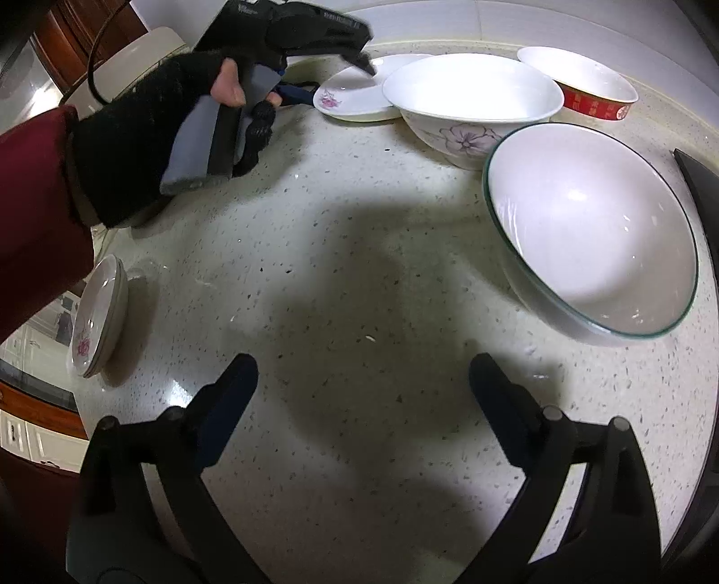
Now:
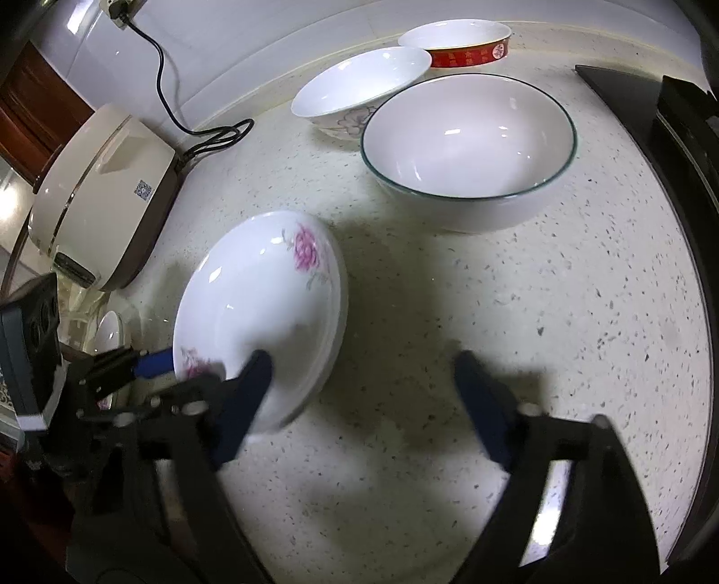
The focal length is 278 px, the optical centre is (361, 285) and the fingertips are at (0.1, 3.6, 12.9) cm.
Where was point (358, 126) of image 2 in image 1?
[462, 142]
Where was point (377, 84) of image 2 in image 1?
[495, 101]
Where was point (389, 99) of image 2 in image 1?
[518, 129]
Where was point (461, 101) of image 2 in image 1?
[600, 168]
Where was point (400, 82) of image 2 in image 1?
[527, 111]
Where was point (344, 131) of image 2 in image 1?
[442, 141]
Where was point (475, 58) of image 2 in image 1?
[599, 111]
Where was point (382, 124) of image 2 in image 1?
[510, 156]
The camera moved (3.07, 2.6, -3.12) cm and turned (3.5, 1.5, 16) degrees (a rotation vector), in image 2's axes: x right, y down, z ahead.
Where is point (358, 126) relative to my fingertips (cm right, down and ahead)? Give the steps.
Same point in image 1: (462, 142)
Lens distortion: too large to triangulate
Depth ≈ 15.2 cm
Right of the camera ≈ -0.2 cm
Down from the camera ≈ -9.8 cm
From the fingertips = (right, down, depth) - fingertips = (-0.2, -9.8, 15.2) - (0.1, 3.6, 12.9) = (-0.3, -13.4, 2.3) cm
Would the fingertips close on that exact spot? no
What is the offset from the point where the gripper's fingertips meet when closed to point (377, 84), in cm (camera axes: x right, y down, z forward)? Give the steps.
Same point in image 1: (495, 101)
Lens distortion: too large to triangulate
Depth ≈ 17.6 cm
Right of the camera ≈ 1.2 cm
Down from the camera ≈ -15.7 cm
From the fingertips = (right, down, depth) - fingertips = (1.2, -15.7, 17.6) - (0.1, 3.6, 12.9) = (1.1, -19.3, 4.7) cm
Would the fingertips close on that exact spot? no
